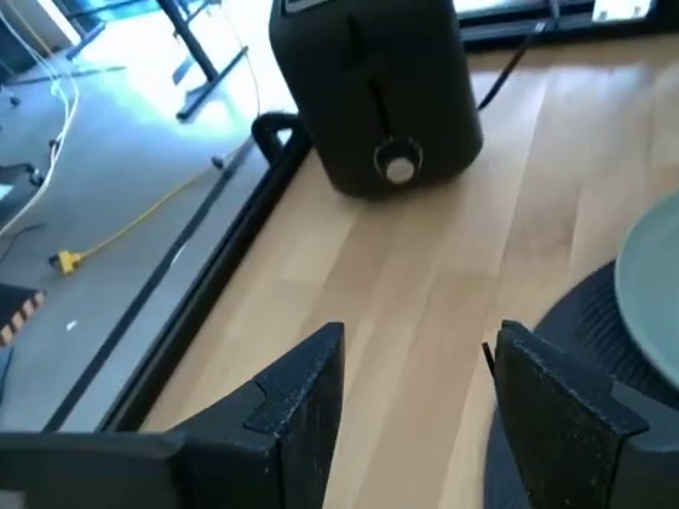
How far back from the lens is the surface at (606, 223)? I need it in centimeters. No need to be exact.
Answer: 33 centimeters.
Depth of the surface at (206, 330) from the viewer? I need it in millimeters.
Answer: 407 millimeters.
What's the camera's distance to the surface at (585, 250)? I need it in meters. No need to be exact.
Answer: 0.32 meters.
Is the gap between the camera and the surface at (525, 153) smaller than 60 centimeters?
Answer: Yes.
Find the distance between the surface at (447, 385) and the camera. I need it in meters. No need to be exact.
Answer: 0.30 meters.
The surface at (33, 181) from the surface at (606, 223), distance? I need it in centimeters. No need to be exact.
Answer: 313 centimeters.
